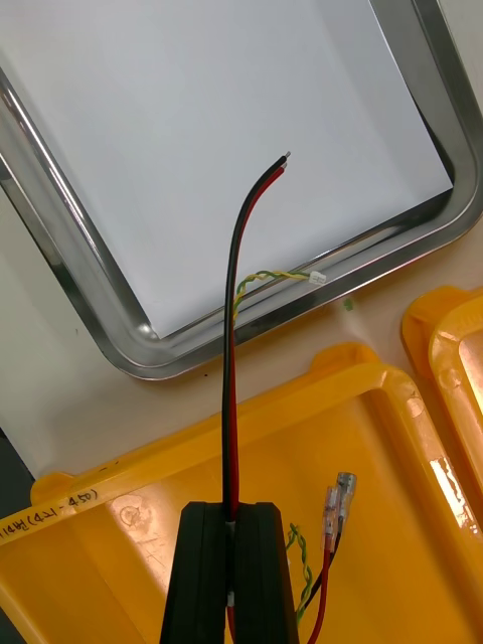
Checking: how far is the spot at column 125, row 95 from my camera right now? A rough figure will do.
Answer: 25 cm
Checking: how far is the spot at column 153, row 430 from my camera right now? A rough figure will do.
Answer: 30 cm
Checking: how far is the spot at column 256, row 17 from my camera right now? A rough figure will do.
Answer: 23 cm
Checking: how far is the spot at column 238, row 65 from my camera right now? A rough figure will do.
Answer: 24 cm
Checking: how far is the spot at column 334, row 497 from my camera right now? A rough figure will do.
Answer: 30 cm
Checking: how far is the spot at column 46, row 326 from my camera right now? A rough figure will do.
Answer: 29 cm
